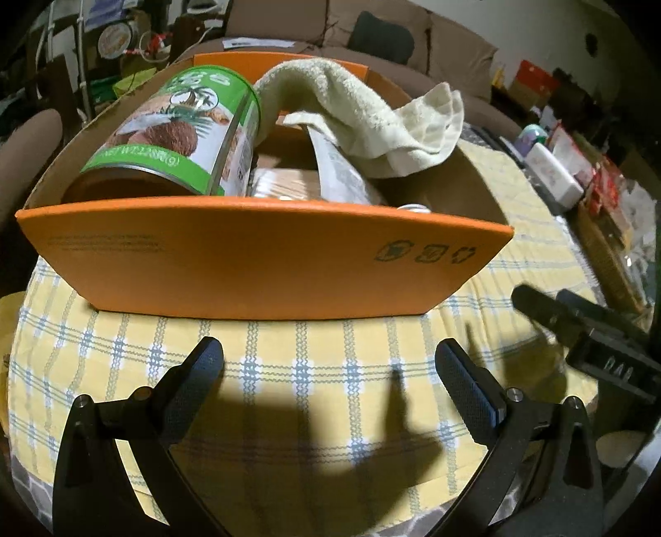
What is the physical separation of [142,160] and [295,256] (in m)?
0.07

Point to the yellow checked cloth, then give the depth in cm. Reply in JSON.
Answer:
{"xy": [298, 372], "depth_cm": 13.2}

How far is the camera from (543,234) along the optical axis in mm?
312

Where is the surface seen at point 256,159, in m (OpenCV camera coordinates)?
(-0.071, -0.105, 0.229)

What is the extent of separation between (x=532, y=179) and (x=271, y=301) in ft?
2.19

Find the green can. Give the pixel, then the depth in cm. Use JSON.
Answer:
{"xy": [182, 132], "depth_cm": 8.3}

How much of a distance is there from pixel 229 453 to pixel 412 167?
195mm

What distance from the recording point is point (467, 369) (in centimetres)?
7.9

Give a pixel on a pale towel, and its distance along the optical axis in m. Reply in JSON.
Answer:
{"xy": [364, 116], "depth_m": 0.149}

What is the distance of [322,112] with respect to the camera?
0.18 metres

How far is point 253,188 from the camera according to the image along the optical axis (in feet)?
0.54

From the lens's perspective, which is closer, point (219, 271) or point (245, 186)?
point (219, 271)

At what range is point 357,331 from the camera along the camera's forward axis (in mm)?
154

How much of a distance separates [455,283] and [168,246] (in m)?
0.14

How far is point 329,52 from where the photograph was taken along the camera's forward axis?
33.19 inches

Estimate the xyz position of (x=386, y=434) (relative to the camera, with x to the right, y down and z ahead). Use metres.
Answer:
(0.033, 0.094, 0.119)

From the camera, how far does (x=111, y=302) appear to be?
111 mm

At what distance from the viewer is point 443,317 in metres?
0.17

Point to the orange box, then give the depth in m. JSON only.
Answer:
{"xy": [265, 260], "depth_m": 0.093}

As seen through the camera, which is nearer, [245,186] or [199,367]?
[199,367]
